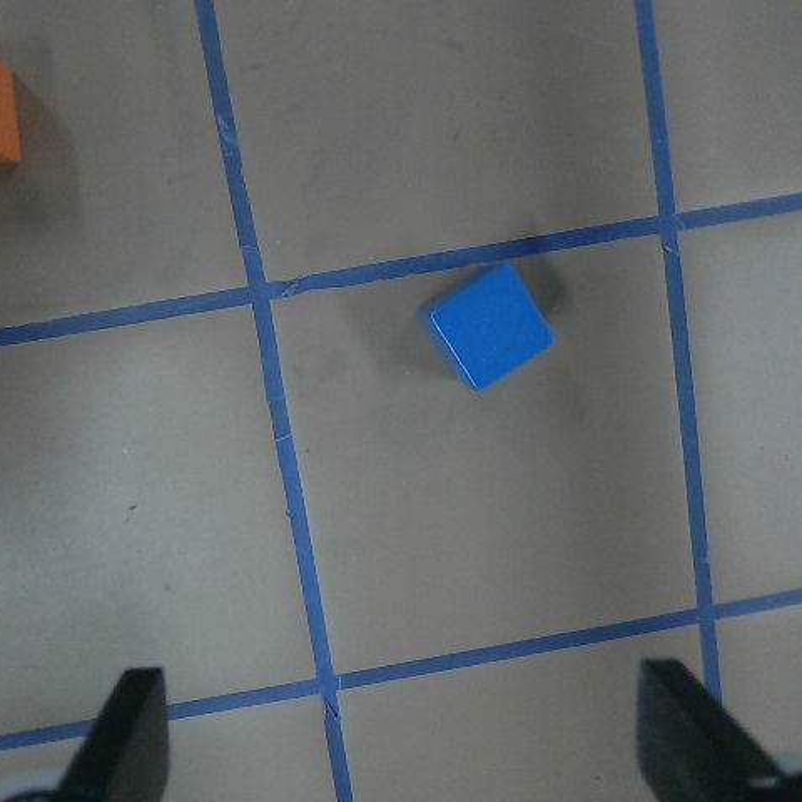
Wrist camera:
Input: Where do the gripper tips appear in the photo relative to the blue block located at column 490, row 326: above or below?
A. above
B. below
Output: B
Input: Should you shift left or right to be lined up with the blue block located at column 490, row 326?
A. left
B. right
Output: B
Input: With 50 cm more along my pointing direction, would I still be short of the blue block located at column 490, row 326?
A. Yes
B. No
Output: B
